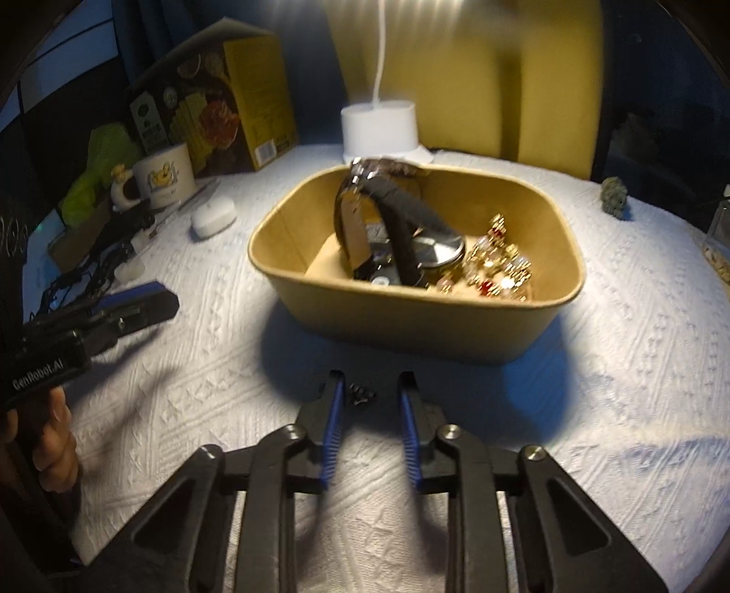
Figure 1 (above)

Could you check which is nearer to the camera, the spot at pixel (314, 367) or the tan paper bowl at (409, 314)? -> That's the tan paper bowl at (409, 314).
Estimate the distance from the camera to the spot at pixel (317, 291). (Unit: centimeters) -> I'd estimate 11.2 cm.
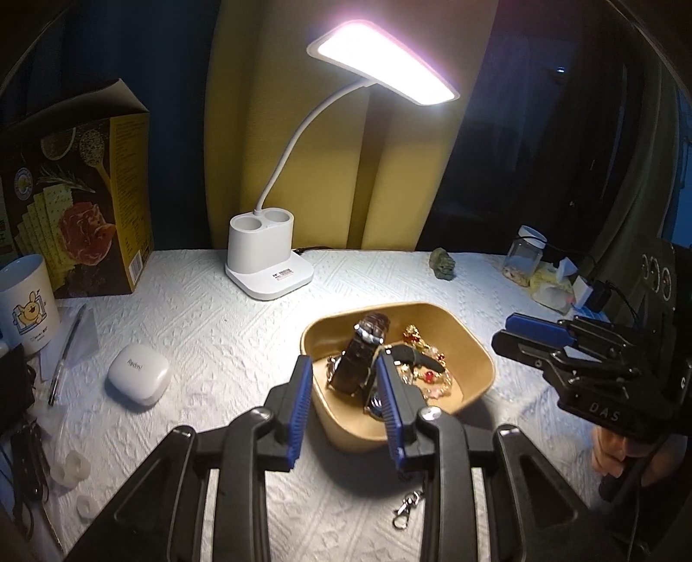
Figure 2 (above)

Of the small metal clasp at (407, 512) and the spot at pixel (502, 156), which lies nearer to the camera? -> It's the small metal clasp at (407, 512).
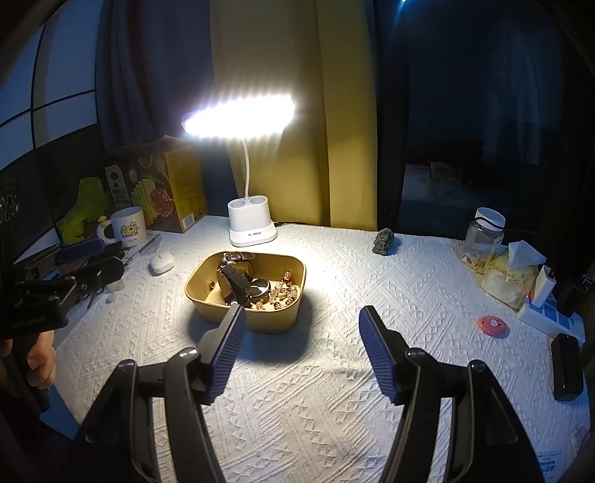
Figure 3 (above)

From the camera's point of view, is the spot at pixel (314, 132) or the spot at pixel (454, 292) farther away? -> That would be the spot at pixel (314, 132).
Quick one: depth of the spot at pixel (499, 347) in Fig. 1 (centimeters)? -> Roughly 11.5 cm.
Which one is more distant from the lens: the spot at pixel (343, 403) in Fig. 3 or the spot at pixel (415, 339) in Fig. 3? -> That's the spot at pixel (415, 339) in Fig. 3.
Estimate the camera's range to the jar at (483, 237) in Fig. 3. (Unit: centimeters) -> It's roughly 31.9 cm from the lens.
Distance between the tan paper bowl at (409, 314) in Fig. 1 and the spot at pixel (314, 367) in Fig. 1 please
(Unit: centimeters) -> Around 6.7 cm.
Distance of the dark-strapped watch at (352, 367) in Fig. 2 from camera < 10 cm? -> No
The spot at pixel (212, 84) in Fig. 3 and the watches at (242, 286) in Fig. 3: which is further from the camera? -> My answer is the spot at pixel (212, 84) in Fig. 3.
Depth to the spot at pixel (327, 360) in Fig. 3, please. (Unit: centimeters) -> 24.9 cm or so.
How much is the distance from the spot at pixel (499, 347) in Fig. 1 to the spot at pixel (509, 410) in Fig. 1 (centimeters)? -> Straight line: 3.3 cm.
